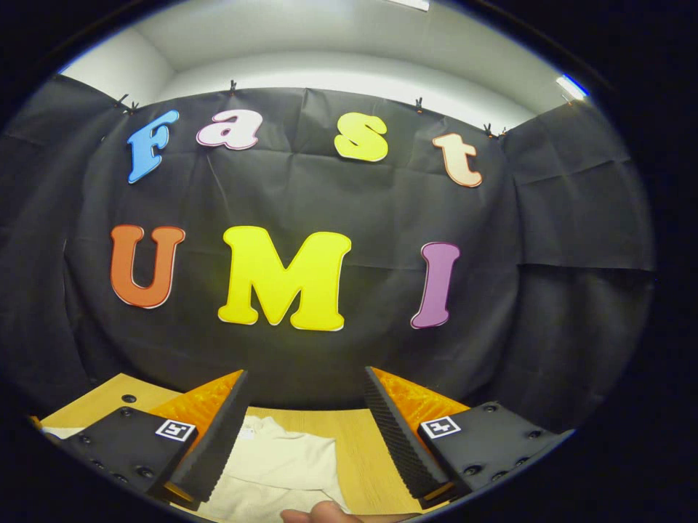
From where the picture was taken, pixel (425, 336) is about 74 cm away.
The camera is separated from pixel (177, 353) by 52 cm.
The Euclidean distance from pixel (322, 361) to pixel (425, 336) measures 36 cm.
